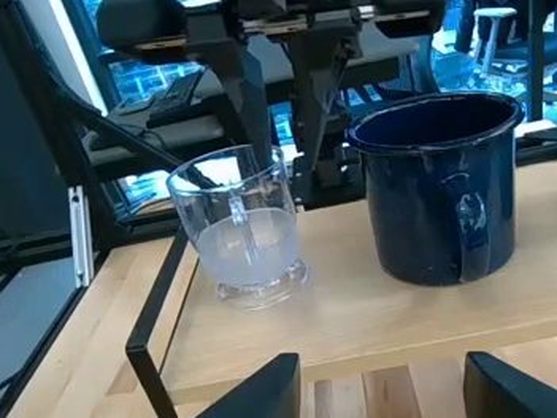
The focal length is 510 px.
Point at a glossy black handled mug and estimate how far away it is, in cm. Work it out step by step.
Position in the image: (434, 242)
Endpoints: (367, 189), (513, 189)
Size in the image = 513 - 367 = 146 px
True size ≈ 8.2 cm
Depth = focal length · true size / size in the image = 510 · 8.2 / 146 = 28.6 cm
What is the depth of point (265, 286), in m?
0.33
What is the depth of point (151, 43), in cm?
28.7
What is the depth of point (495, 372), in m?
0.09
